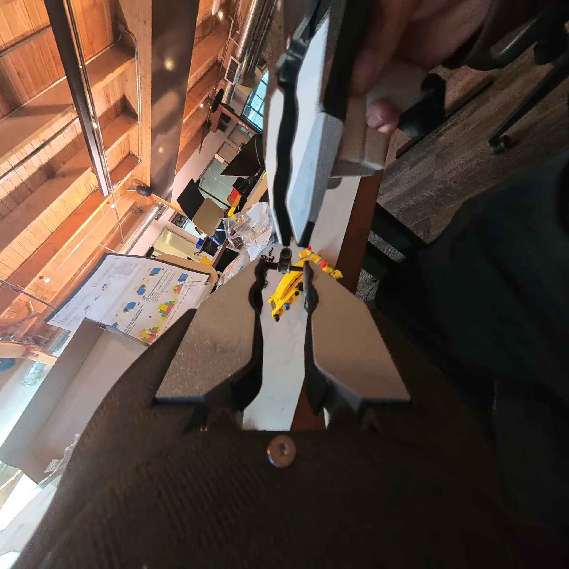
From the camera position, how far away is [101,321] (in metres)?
0.684

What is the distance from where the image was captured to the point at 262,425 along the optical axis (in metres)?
0.212

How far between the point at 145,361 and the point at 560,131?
1349 mm

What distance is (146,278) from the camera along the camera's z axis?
2.491 feet

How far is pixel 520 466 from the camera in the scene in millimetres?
238

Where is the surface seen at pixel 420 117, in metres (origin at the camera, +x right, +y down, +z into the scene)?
(0.096, -0.118, 0.168)

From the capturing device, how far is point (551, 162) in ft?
0.659

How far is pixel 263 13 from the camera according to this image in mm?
4916

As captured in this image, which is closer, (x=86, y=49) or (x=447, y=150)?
(x=447, y=150)

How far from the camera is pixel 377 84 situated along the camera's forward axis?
0.138m

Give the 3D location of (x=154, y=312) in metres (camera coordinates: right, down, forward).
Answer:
(-0.381, 0.081, 0.700)

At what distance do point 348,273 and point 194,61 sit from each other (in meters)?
6.615

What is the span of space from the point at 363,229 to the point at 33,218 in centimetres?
529.9

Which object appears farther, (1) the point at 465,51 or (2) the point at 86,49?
(2) the point at 86,49

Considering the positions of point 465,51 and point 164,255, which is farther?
point 164,255

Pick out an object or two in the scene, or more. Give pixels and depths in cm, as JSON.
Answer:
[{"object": "yellow curved assembly", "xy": [287, 289], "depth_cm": 25.4}]

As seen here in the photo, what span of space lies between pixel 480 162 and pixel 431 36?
1254 mm

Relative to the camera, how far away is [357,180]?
0.993 feet
